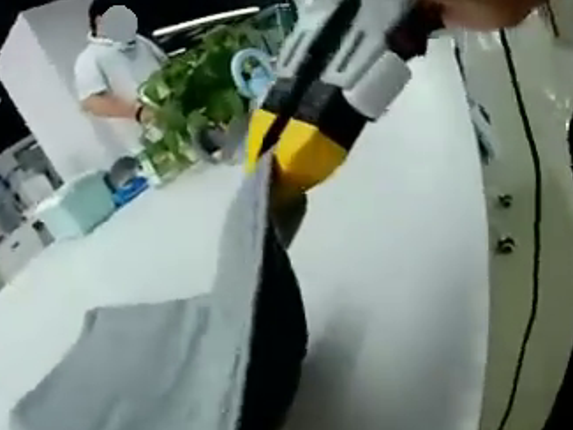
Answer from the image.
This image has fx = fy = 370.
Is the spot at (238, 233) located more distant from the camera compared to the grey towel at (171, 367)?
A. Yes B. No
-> B
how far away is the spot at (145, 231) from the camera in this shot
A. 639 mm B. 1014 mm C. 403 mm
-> A
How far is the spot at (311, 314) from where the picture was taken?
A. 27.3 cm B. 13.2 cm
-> A
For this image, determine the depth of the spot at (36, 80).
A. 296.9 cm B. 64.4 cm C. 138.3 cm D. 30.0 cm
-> A
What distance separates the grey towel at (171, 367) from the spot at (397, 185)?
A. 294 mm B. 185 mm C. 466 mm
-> A
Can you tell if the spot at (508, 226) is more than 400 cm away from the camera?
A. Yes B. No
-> B
